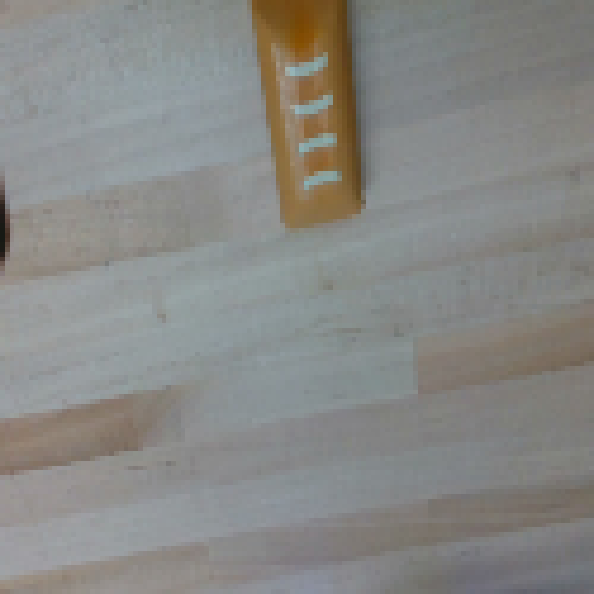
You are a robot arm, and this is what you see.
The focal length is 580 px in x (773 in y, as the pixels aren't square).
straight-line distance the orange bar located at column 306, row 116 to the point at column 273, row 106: 2 centimetres.
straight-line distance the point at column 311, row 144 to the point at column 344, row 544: 24 centimetres.
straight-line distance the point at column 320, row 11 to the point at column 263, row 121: 6 centimetres.
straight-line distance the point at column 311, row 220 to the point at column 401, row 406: 13 centimetres.
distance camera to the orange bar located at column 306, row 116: 30 centimetres.
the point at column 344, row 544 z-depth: 44 centimetres.
